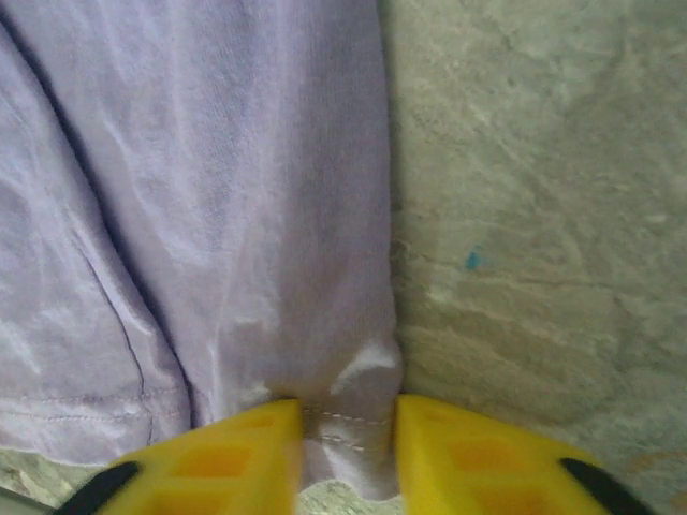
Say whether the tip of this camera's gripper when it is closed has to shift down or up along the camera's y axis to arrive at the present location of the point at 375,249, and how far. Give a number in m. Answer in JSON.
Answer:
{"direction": "up", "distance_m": 0.037}

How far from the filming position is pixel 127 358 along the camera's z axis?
0.383 ft

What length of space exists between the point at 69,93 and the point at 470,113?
0.09 metres

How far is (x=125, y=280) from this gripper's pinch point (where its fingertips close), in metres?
0.07

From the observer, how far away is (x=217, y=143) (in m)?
0.08

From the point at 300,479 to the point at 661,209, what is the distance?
0.285 feet

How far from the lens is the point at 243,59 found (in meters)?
0.08

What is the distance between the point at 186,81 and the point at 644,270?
0.09 m

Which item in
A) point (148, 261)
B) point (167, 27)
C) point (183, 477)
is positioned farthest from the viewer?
point (148, 261)

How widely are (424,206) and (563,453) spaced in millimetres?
46

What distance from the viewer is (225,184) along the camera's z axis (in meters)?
0.09

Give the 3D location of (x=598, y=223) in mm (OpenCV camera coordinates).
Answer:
(39, -5, 64)

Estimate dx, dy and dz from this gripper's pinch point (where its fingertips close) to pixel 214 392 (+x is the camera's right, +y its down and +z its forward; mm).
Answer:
(-32, -4, 5)

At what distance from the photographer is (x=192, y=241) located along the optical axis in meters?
0.10

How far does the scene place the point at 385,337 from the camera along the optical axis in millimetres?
83

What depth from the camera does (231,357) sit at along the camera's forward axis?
9.0 cm

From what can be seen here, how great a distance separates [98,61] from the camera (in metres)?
0.10

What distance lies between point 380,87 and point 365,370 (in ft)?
0.18

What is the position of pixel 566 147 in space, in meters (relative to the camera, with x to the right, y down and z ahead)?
(0.033, -0.017, 0.063)

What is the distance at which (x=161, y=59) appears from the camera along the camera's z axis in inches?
3.44

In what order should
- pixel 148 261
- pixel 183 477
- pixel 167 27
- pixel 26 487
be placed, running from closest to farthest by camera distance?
pixel 183 477, pixel 167 27, pixel 148 261, pixel 26 487

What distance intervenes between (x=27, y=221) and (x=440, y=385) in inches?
4.76

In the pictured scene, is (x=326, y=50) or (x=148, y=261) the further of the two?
(x=148, y=261)

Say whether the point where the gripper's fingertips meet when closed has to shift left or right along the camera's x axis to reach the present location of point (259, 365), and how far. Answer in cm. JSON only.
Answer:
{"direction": "left", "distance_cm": 1.9}

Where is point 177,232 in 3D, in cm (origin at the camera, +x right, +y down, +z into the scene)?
(-3.9, -0.6, 9.8)

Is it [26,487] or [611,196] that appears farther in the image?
[26,487]

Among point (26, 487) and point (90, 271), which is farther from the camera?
point (26, 487)
